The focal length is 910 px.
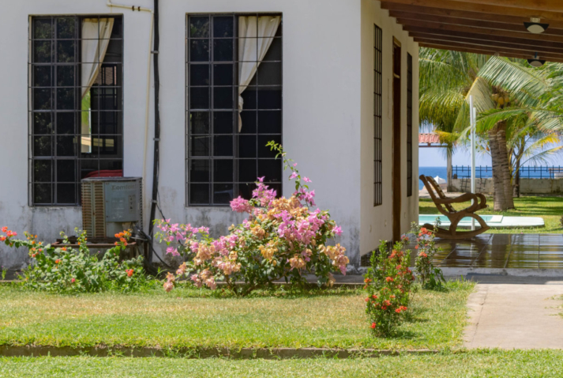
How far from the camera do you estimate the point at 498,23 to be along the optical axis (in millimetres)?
11844

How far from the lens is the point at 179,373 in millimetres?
5887

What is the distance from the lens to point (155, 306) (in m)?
8.66

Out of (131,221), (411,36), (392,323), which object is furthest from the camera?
(411,36)

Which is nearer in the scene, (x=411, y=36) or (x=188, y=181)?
(x=188, y=181)

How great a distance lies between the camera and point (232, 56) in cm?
1094

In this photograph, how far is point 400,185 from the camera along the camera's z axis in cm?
1427

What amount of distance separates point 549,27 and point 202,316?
6.29m

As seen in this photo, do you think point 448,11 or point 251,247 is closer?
point 251,247

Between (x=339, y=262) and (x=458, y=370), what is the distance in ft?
12.7

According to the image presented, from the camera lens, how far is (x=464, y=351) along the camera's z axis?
20.6 ft

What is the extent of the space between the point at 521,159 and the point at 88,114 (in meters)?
34.4

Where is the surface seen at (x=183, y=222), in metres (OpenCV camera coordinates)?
(-1.16, 0.40, 10.97)

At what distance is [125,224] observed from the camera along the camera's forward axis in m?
10.7

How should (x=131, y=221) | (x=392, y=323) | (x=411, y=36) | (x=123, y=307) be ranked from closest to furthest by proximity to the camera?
(x=392, y=323)
(x=123, y=307)
(x=131, y=221)
(x=411, y=36)

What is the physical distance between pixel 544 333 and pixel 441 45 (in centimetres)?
885

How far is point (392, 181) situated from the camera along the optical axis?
13.8m

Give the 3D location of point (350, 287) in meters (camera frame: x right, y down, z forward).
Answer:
(0.74, 1.05, 9.79)

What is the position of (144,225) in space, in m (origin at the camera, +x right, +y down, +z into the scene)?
(-1.63, 0.44, 10.96)

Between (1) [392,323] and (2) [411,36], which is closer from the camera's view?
(1) [392,323]

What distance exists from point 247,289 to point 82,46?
3875 mm

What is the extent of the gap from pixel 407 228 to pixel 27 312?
8011 mm

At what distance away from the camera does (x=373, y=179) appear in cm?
1204
